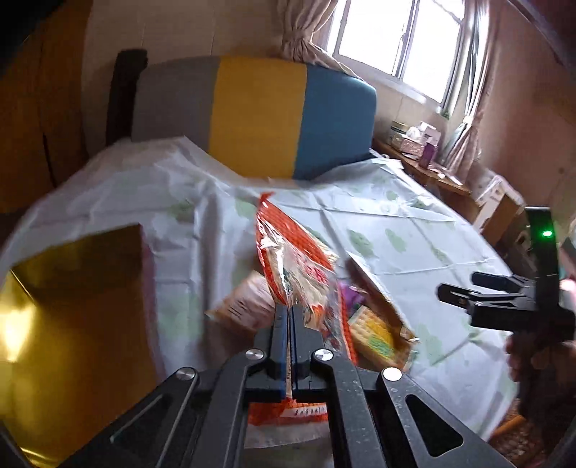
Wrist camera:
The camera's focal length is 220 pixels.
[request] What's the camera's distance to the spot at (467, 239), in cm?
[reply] 53 cm.
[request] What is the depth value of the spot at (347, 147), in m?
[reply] 0.94 m.
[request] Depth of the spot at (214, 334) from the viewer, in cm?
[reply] 22 cm.
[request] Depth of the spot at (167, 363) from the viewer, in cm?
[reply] 18 cm.
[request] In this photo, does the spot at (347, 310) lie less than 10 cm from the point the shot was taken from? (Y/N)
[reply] N.
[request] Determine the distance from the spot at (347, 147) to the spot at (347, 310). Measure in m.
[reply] 0.91 m.
